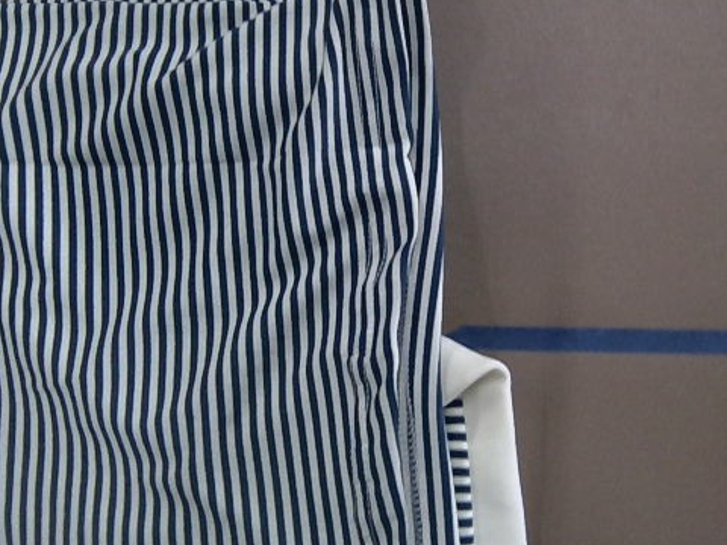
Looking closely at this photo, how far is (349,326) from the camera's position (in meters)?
0.27

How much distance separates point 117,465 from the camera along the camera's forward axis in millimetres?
277

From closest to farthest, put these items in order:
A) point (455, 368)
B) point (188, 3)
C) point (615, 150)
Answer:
point (455, 368)
point (615, 150)
point (188, 3)

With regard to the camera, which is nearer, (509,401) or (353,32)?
(509,401)

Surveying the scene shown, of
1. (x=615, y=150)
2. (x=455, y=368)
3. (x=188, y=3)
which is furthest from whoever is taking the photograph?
(x=188, y=3)

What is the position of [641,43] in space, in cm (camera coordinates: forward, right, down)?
(28.0, 11.1, -9.2)

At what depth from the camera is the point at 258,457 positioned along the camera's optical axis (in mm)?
270

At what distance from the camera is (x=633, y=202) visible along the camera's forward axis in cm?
27.3

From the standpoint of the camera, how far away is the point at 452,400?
0.26 m

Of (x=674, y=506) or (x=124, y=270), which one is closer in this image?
(x=674, y=506)

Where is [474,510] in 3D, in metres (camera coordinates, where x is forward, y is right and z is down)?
(0.257, 0.042, 0.089)

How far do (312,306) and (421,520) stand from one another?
9.1 cm

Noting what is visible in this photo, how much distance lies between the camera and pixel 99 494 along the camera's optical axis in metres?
0.28

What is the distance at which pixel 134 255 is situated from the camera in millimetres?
289

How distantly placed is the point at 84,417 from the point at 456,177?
0.574ft

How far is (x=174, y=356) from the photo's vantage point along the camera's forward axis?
0.28 metres

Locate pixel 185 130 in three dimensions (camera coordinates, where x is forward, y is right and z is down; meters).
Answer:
(0.287, -0.071, -0.056)

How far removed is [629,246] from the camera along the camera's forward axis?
0.890 feet

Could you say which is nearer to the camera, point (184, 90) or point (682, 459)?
point (682, 459)

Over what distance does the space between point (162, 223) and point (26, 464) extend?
0.363ft

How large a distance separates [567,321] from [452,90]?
10.4 cm

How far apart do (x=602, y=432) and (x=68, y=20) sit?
27.3 centimetres
